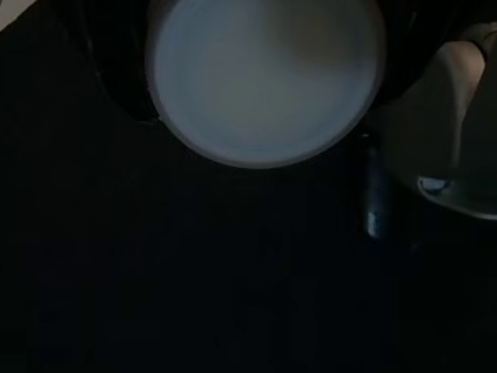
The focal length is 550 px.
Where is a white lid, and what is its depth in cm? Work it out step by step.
Location: (266, 48)
Endpoints: (147, 60), (382, 60)
Span in the image = 382 - 147 = 235 px
Actual span ≈ 3.4 cm
Depth = focal length × actual span / span in the image = 550 × 3.4 / 235 = 8.0 cm
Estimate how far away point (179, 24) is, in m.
0.076
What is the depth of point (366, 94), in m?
0.082
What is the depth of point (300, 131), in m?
0.087
